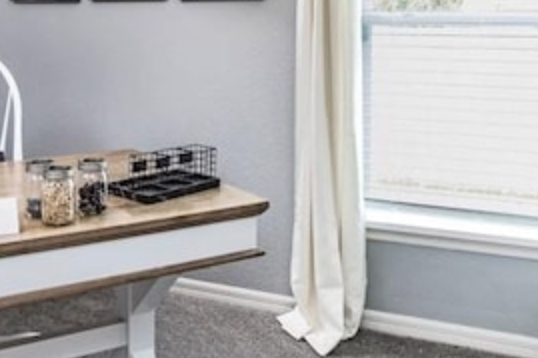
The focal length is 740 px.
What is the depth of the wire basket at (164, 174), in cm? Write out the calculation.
Edges: (108, 184), (217, 168)
Real size ≈ 30.6 cm
Apparent size = √((217 − 108)² + (184 − 168)²) = 110 px
Distance from the camera = focal length × real size ÷ apparent size = 740 × 30.6 ÷ 110 = 205.9 cm
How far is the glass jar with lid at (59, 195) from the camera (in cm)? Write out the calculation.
Edges: (59, 164), (59, 226)
Real size ≈ 14.2 cm
Apparent size = 226 − 164 = 62 px
Distance from the camera = focal length × real size ÷ apparent size = 740 × 14.2 ÷ 62 = 169.5 cm
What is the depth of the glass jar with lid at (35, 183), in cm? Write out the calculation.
Edges: (41, 158), (29, 218)
Real size ≈ 14.9 cm
Apparent size = √((41 − 29)² + (218 − 158)²) = 61 px
Distance from the camera = focal length × real size ÷ apparent size = 740 × 14.9 ÷ 61 = 180.8 cm
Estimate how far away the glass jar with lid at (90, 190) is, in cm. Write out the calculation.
Edges: (91, 157), (93, 216)
Real size ≈ 14.1 cm
Apparent size = √((93 − 91)² + (216 − 157)²) = 59 px
Distance from the camera = focal length × real size ÷ apparent size = 740 × 14.1 ÷ 59 = 176.8 cm
